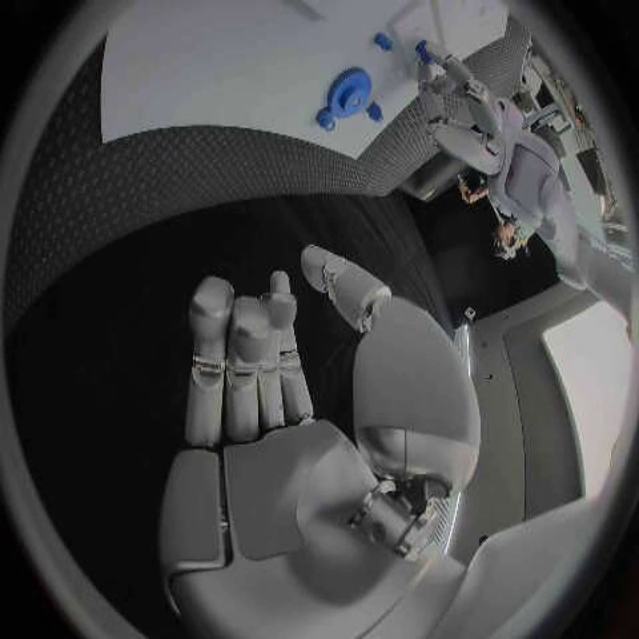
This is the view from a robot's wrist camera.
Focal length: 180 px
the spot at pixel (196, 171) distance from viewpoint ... 15 cm
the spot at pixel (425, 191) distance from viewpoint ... 118 cm
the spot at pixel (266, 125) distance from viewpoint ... 15 cm
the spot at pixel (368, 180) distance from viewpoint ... 45 cm
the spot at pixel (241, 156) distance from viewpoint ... 17 cm
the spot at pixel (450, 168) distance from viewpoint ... 93 cm
